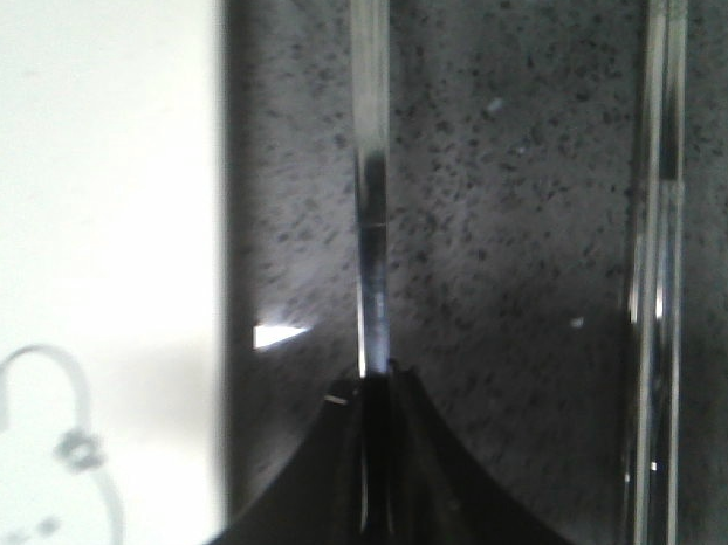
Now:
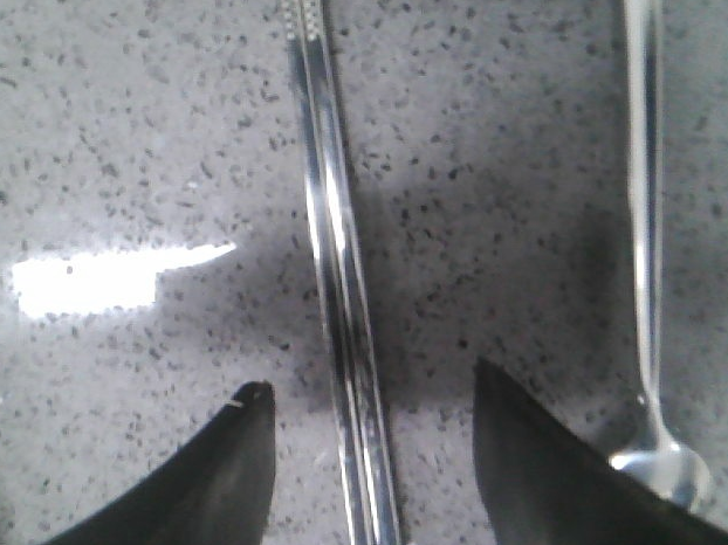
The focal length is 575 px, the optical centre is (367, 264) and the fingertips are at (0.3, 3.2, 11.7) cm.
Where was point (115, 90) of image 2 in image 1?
[466, 54]
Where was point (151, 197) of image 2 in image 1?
[477, 156]
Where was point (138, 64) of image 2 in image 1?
[494, 32]
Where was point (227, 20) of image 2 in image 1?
out of view
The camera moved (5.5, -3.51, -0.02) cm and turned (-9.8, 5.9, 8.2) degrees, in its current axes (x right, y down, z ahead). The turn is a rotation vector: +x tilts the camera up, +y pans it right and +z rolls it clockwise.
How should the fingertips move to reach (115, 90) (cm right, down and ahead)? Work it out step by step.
In image 1: (466, 54)
Lens distortion: small
Without the rotation = (466, 54) rotated by (9.8, -5.9, -8.2) degrees = (371, -72)
Parallax in x = 371 - 115 = 256 px
Pixels from centre = 371 - 367 = 4 px
Depth = (focal length · move right - pixels from centre · move ahead) / parallax = (575 · 5.5 - 4 · (-0.02)) / 256 = (3162.5 - (-0.08)) / 256 = 3162.58 / 256 = 12.4 cm
Right of the camera = (x - centre x) · depth / focal length = (115 - 367) · 12.4 / 575 = -5.4 cm
Down from the camera = (y - centre y) · depth / focal length = (90 - 264) · 12.4 / 575 = -3.8 cm
Offset = (right, down, depth) - fingertips = (-5.4, -3.8, 12.4) - (0.3, 3.2, 11.7) = (-5.7, -7.0, 0.7) cm
Would closing now pinch that exact spot? no
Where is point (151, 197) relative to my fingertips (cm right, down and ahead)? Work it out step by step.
In image 1: (477, 156)
Lens distortion: small
Without the rotation = (477, 156) rotated by (9.8, -5.9, -8.2) degrees = (396, 41)
Parallax in x = 396 - 151 = 245 px
Pixels from centre = 396 - 367 = 29 px
Depth = (focal length · move right - pixels from centre · move ahead) / parallax = (575 · 5.5 - 29 · (-0.02)) / 245 = (3162.5 - (-0.58)) / 245 = 3163.08 / 245 = 12.9 cm
Right of the camera = (x - centre x) · depth / focal length = (151 - 367) · 12.9 / 575 = -4.8 cm
Down from the camera = (y - centre y) · depth / focal length = (197 - 264) · 12.9 / 575 = -1.5 cm
Offset = (right, down, depth) - fingertips = (-4.8, -1.5, 12.9) - (0.3, 3.2, 11.7) = (-5.1, -4.7, 1.2) cm
Would closing now pinch that exact spot? no
